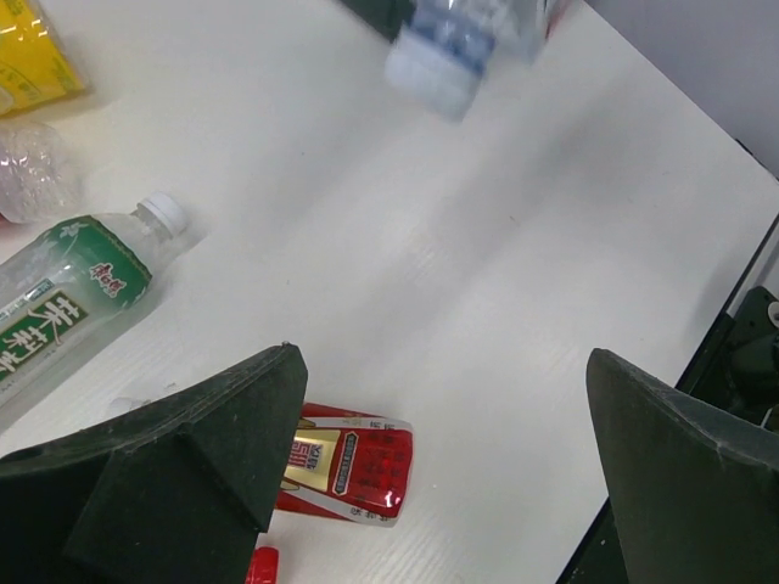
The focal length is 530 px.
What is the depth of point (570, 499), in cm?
41.8
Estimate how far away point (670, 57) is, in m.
0.624
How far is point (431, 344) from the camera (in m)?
0.425
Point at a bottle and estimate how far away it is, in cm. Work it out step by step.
Position in the image: (21, 316)
Opposite edges: (3, 264), (71, 348)
Size in the image = √((71 − 3)² + (348 − 264)²) = 108 px
True size ≈ 5.9 cm
Distance from the camera = focal length × true size ÷ size in the image = 530 × 5.9 ÷ 108 = 29.0 cm
